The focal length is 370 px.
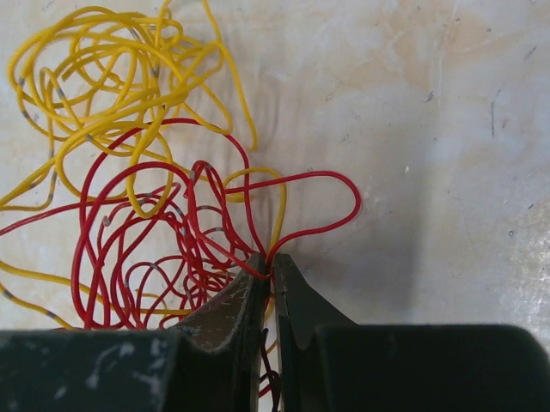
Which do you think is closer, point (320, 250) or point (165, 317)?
point (320, 250)

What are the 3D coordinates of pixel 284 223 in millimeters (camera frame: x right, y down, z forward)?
(4, 7, 153)

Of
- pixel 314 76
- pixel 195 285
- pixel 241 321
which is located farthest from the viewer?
pixel 195 285

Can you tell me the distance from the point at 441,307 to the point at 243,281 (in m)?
0.07

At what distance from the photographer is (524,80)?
11.9 cm

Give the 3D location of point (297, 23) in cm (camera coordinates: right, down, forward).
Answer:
(0.9, -7.3, 14.9)

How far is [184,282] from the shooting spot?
168mm

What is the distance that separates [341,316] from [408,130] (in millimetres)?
78

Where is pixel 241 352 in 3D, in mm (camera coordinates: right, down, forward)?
(-7, 31, 78)

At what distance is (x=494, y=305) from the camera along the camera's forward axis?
12.3 centimetres

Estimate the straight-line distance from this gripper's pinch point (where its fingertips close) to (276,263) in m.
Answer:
0.02

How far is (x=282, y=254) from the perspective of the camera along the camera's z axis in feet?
0.47

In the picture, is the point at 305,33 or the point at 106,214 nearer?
the point at 305,33

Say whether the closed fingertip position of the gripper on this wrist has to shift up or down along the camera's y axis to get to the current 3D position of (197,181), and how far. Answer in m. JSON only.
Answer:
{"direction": "up", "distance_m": 0.032}

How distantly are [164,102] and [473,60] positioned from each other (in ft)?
0.36

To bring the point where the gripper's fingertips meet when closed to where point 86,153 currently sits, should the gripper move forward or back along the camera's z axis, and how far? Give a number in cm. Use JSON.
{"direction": "forward", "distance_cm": 4.8}

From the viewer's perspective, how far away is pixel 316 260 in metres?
0.15

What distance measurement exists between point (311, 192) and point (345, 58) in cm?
5.3

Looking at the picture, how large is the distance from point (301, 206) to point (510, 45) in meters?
0.09

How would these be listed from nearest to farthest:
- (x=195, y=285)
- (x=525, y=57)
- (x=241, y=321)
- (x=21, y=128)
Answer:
(x=241, y=321) < (x=525, y=57) < (x=195, y=285) < (x=21, y=128)

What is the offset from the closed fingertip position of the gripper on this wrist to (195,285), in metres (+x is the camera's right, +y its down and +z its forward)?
(-0.035, 0.015, 0.022)

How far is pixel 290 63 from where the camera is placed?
15.0cm

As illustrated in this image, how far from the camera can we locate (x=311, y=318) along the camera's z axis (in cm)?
8.2

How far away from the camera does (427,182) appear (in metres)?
0.13

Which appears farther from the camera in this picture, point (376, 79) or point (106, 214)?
point (106, 214)

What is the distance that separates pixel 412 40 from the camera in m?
0.13

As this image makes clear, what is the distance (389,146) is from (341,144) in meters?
0.02
